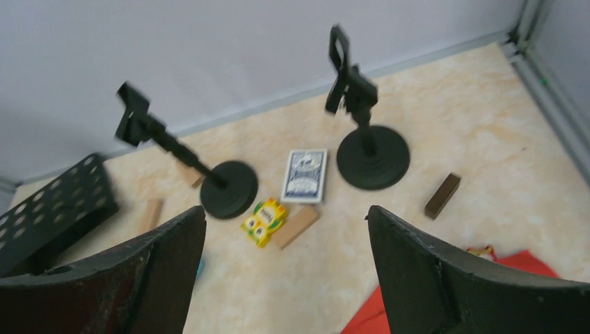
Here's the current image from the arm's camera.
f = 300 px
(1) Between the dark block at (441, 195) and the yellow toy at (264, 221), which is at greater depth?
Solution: The yellow toy.
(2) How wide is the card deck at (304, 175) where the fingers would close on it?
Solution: Approximately 0.065 meters.
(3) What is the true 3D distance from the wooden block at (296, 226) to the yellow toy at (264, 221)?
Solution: Approximately 0.050 meters.
